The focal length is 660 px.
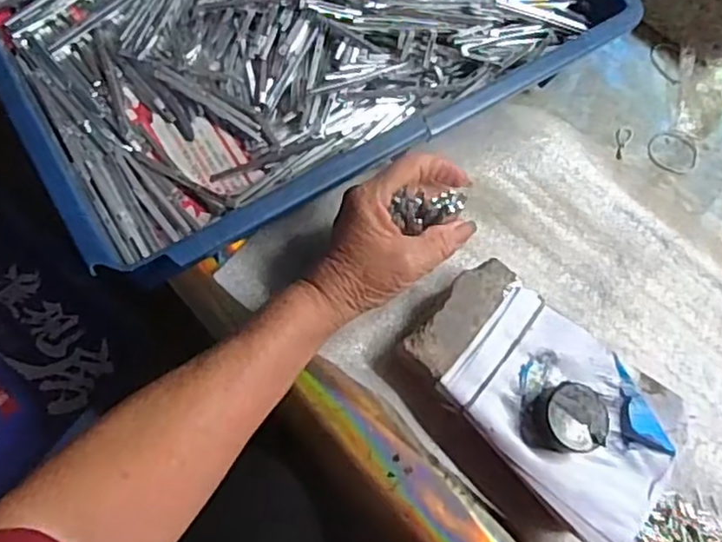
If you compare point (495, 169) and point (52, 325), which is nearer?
point (495, 169)

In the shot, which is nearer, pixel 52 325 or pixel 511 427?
pixel 511 427

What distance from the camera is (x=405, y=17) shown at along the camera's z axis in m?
0.477

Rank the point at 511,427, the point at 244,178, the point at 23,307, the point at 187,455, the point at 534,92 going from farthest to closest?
1. the point at 23,307
2. the point at 534,92
3. the point at 244,178
4. the point at 511,427
5. the point at 187,455

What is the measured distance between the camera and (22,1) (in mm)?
452

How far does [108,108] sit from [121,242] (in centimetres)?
10.3

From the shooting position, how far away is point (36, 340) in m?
0.656

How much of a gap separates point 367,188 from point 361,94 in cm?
12.1

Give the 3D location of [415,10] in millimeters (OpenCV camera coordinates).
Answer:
(41, -196, 478)

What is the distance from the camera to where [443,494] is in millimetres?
439

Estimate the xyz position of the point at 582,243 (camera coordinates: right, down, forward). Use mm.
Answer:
(164, -22, 495)

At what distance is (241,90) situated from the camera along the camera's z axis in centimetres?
47.2

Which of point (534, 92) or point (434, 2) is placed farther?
point (534, 92)

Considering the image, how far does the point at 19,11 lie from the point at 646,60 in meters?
0.504

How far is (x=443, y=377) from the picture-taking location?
41.5 cm

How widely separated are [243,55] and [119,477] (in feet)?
0.978

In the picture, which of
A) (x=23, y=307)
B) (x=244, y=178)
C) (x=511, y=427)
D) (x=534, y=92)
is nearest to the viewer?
(x=511, y=427)

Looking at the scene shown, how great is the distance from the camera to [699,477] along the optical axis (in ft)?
1.522

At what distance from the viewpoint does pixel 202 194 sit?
44.6cm

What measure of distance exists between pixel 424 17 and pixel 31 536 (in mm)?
402

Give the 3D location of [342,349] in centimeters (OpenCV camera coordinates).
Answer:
(-1.3, 4.9, 43.8)

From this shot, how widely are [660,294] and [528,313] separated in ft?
0.418

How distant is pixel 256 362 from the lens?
0.370 meters
